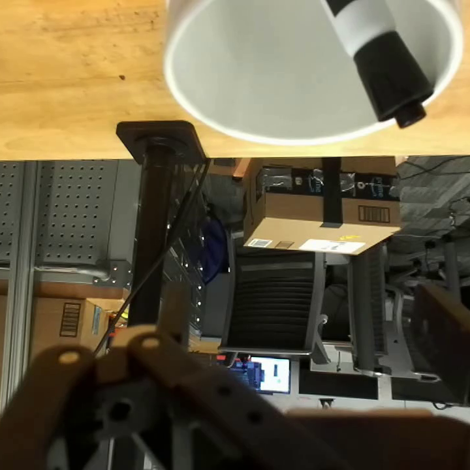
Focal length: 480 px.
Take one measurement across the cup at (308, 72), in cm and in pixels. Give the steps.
Real size ≈ 9.7 cm
Opposite edges: (164, 72), (455, 72)
Size in pixels = 455 - 164 = 291 px
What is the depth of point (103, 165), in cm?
120.2
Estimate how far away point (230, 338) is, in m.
2.266
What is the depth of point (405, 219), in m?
3.362
